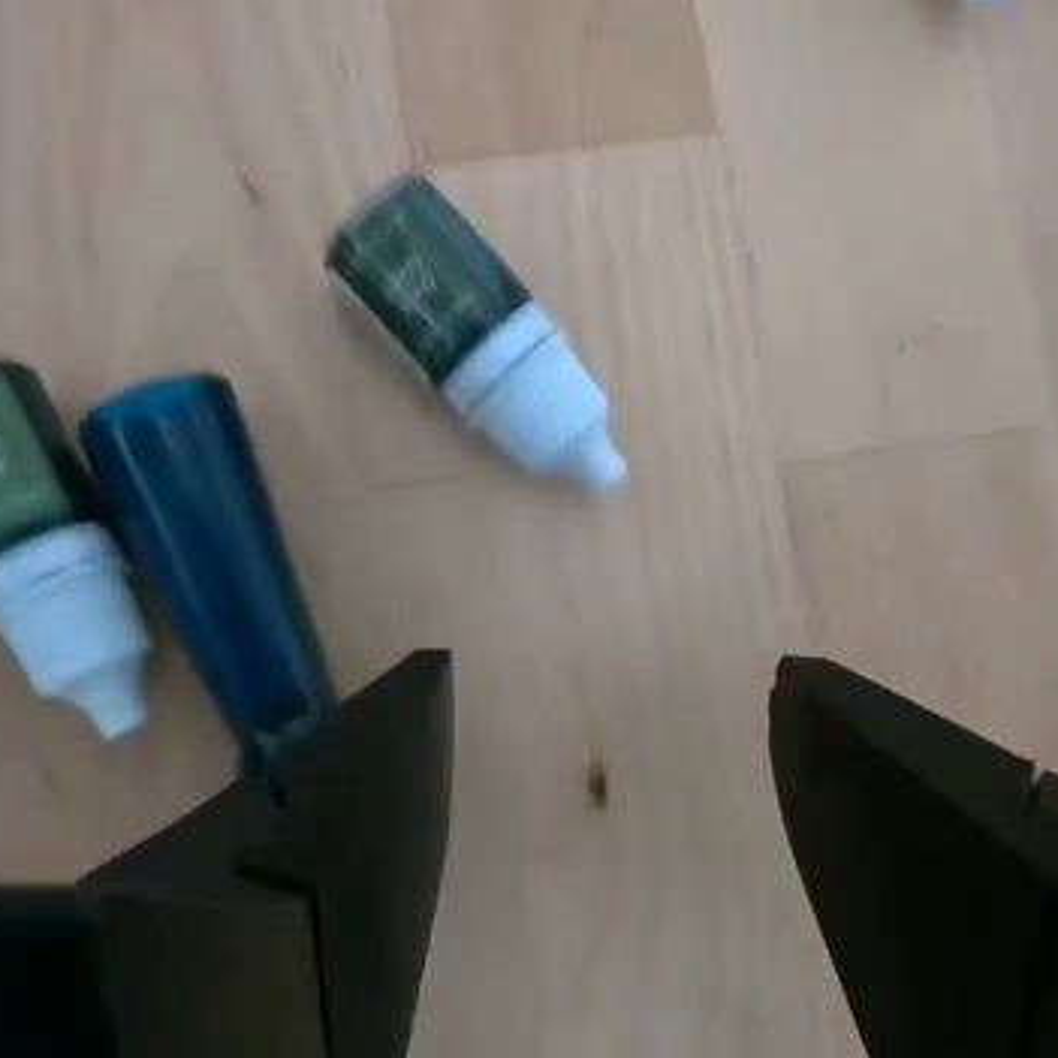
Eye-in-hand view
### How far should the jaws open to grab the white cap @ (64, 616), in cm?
1.5 cm

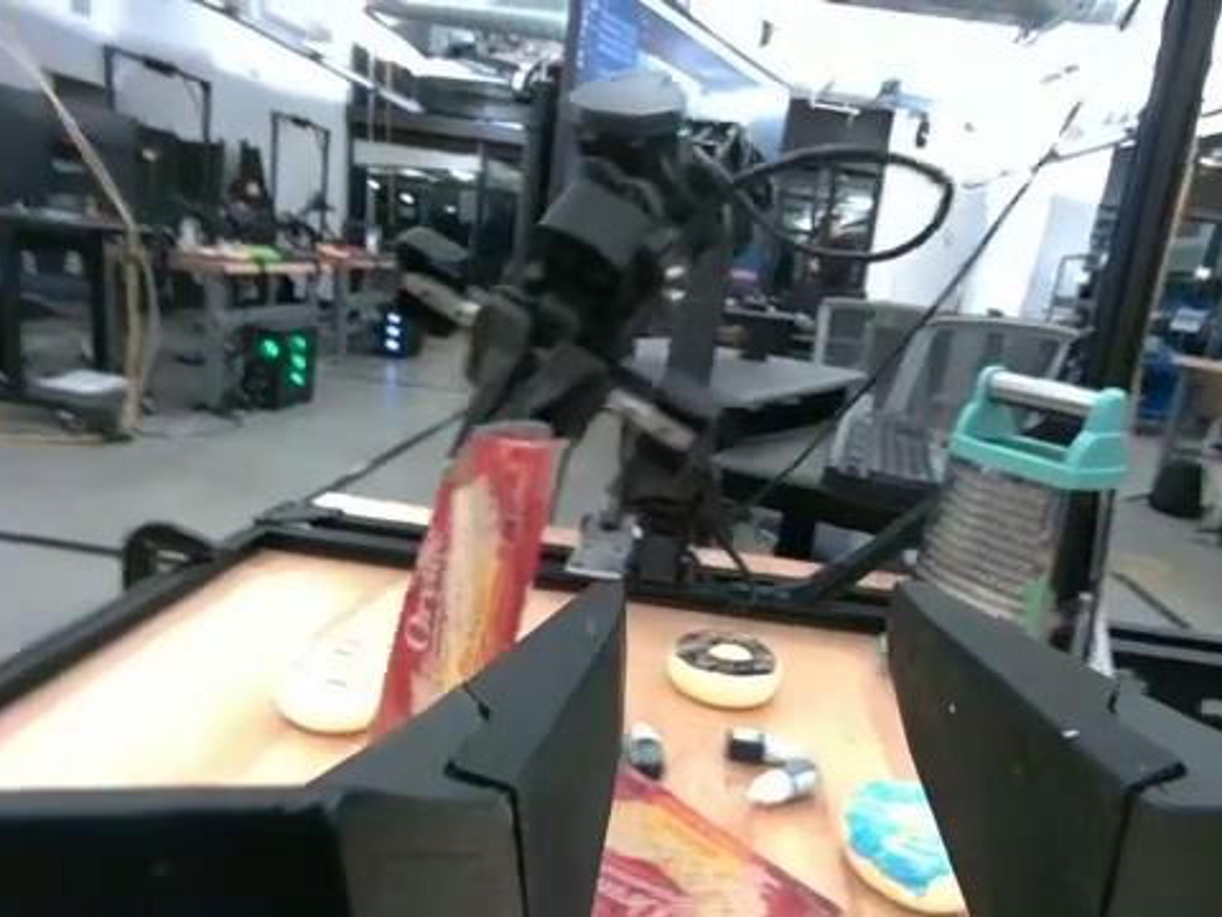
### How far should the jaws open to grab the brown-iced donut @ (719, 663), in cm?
8.1 cm

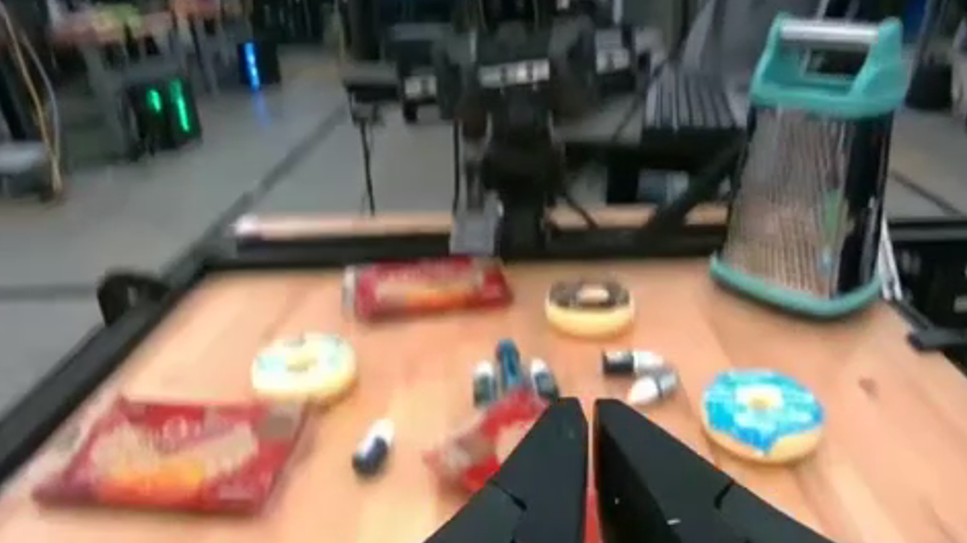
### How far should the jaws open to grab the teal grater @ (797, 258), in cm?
11.9 cm

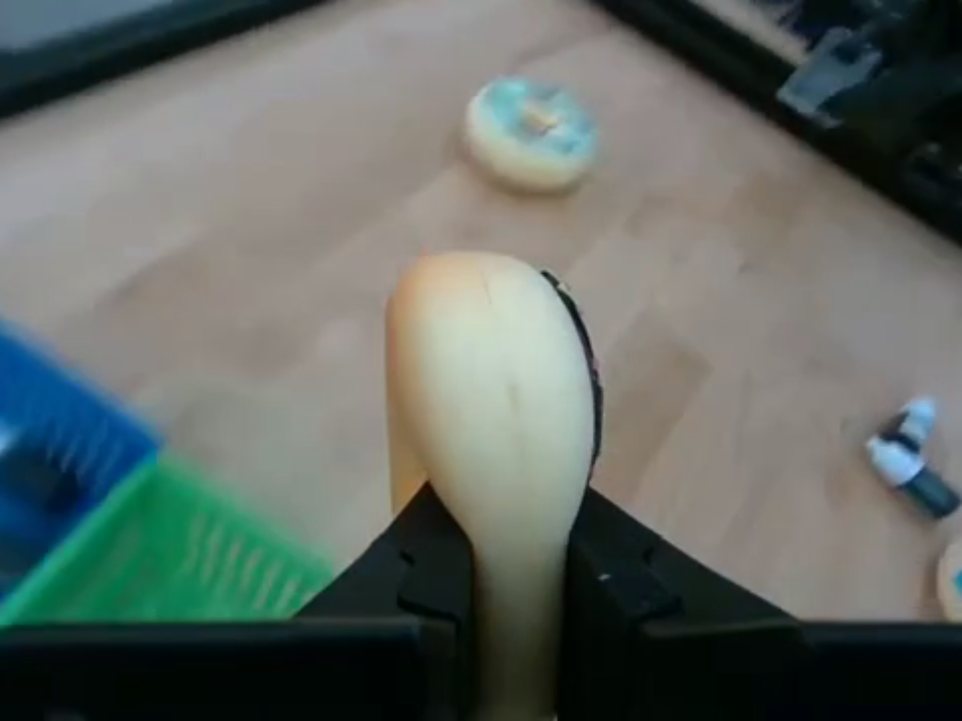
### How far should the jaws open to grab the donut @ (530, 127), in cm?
8.1 cm

